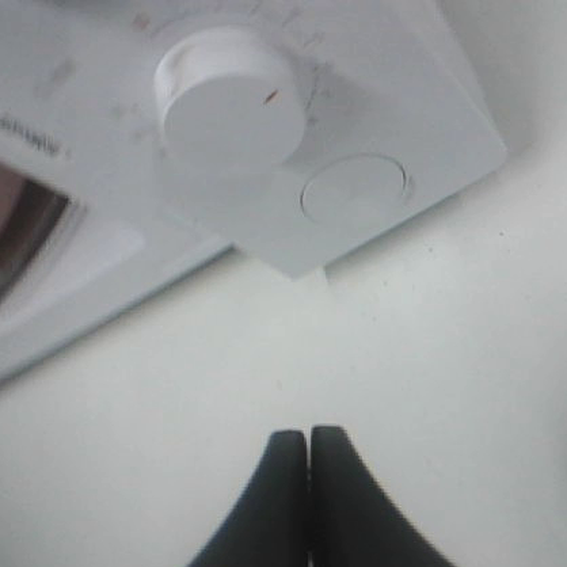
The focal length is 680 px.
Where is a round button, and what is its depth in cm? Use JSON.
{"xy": [356, 187], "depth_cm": 22.5}
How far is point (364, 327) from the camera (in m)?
0.259
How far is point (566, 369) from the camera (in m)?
0.211
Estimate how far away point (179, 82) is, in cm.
16.0
